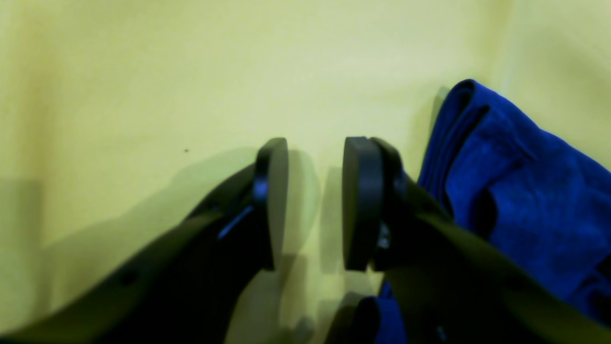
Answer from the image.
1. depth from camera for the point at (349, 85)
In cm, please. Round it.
Approx. 14cm.
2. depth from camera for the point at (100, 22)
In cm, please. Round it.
Approx. 11cm.
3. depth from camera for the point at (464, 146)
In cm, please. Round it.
Approx. 13cm.
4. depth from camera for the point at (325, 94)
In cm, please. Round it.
Approx. 13cm.
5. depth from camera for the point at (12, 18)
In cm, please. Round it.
Approx. 10cm.
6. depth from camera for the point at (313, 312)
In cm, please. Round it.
Approx. 13cm.
